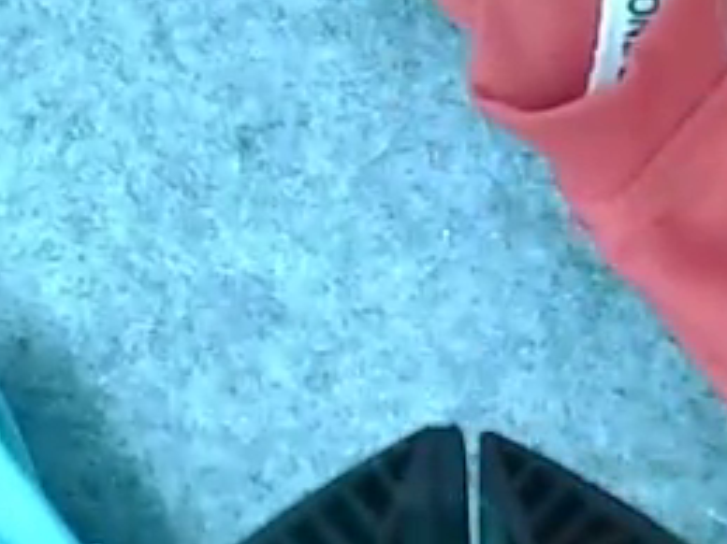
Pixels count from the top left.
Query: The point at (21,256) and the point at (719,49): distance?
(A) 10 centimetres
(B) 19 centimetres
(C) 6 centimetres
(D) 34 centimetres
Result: (A) 10 centimetres
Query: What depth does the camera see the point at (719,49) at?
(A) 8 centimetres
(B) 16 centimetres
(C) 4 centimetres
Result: (B) 16 centimetres
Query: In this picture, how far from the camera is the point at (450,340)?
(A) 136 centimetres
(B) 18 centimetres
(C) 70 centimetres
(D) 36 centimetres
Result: (B) 18 centimetres
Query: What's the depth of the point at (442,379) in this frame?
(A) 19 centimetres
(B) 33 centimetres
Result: (A) 19 centimetres
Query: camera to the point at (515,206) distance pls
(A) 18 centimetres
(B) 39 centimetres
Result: (A) 18 centimetres
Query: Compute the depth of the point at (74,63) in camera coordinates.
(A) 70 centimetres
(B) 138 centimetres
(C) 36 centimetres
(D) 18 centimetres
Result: (D) 18 centimetres
